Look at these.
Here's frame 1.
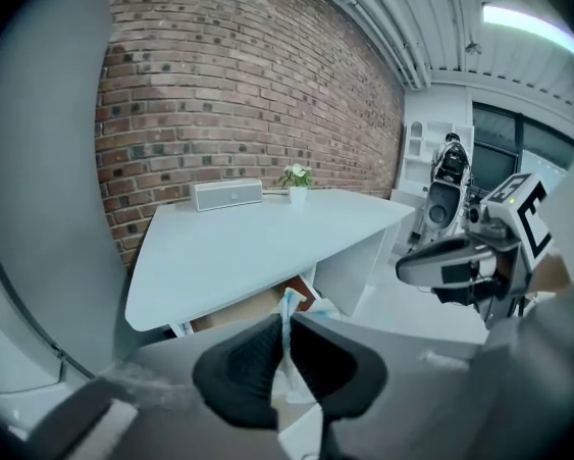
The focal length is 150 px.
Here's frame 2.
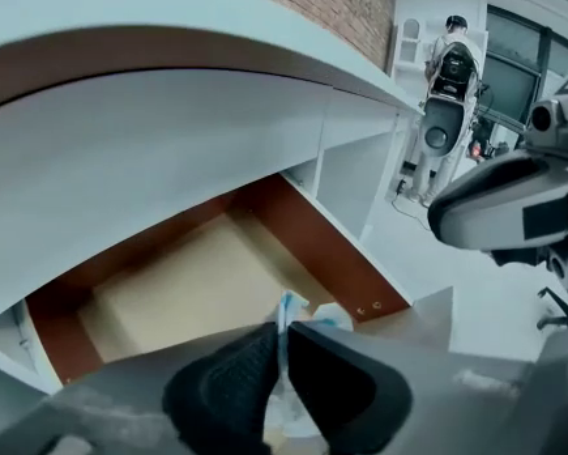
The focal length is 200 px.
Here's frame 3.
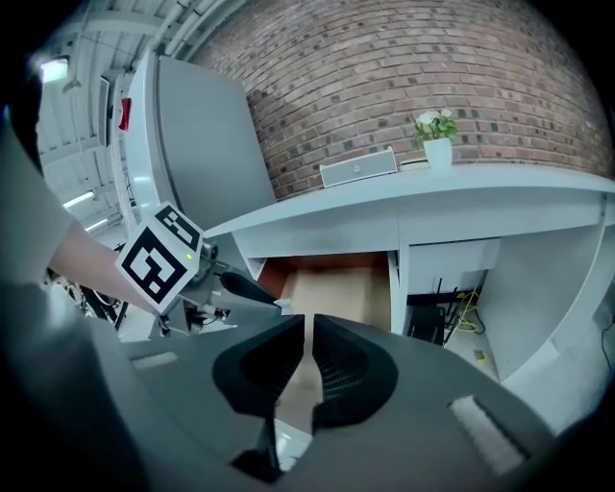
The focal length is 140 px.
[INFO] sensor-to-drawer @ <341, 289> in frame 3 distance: 31.5 centimeters
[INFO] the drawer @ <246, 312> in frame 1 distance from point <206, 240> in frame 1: 21.7 centimeters
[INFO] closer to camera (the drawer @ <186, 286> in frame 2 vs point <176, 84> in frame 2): point <176, 84> in frame 2
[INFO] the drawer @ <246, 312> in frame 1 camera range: 36.2 centimeters
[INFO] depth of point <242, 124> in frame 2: 11.0 centimeters
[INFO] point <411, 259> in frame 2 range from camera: 104.7 centimeters
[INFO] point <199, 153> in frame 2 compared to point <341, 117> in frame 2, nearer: point <199, 153> in frame 2
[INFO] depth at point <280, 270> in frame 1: 21.5 centimeters
